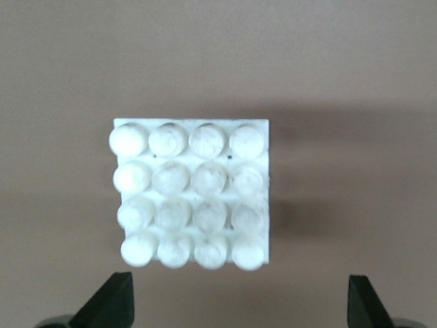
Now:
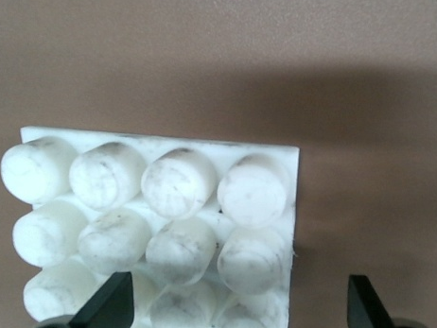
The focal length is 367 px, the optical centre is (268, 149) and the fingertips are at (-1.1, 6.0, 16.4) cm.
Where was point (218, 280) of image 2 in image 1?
[229, 198]
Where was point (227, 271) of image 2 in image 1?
[235, 184]
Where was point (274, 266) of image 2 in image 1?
[260, 179]
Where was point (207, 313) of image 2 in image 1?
[224, 215]
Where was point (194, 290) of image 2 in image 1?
[217, 202]
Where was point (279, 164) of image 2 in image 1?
[259, 127]
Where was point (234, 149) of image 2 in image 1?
[235, 122]
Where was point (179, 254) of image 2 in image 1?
[209, 177]
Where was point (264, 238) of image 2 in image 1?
[254, 165]
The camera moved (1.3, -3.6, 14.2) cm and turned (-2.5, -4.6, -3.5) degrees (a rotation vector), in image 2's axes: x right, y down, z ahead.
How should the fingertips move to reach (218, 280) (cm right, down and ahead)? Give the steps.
Same point in image 1: (229, 198)
Lens distortion: small
With the camera's turn undone = (229, 198) rotated by (2.5, 4.6, 3.5) degrees = (256, 180)
Parallax in y = 180 − 280 = -100 px
Pixels from centre = 180 − 149 = 31 px
Depth = (focal length × move down − pixels from centre × move ahead) ÷ parallax = (367 × (-3.6) − 31 × 14.2) ÷ (-100) = (-1321.2 − 440.2) ÷ (-100) = -1761.4 ÷ (-100) = 17.6 cm
Right of the camera = (x − centre x) × depth ÷ focal length = (218 − 268) × 17.6 ÷ 367 = -2.4 cm
Down from the camera = (y − centre y) × depth ÷ focal length = (280 − 149) × 17.6 ÷ 367 = 6.3 cm
Offset = (right, down, depth) − fingertips = (-2.4, 6.3, 17.6) − (-1.1, 6.0, 16.4) = (-1.3, 0.3, 1.2) cm
Between the fingers? maybe
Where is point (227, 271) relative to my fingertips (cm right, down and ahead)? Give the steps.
Same point in image 1: (235, 184)
Lens distortion: small
With the camera's turn undone = (235, 184) rotated by (2.5, 4.6, 3.5) degrees = (263, 167)
Parallax in y = 167 − 271 = -104 px
Pixels from centre = 167 − 149 = 18 px
Depth = (focal length × move down − pixels from centre × move ahead) ÷ parallax = (367 × (-3.6) − 18 × 14.2) ÷ (-104) = (-1321.2 − 255.6) ÷ (-104) = -1576.8 ÷ (-104) = 15.2 cm
Right of the camera = (x − centre x) × depth ÷ focal length = (227 − 268) × 15.2 ÷ 367 = -1.7 cm
Down from the camera = (y − centre y) × depth ÷ focal length = (271 − 149) × 15.2 ÷ 367 = 5.1 cm
Offset = (right, down, depth) − fingertips = (-1.7, 5.1, 15.2) − (-1.1, 6.0, 16.4) = (-0.6, -0.9, -1.2) cm
Between the fingers? maybe
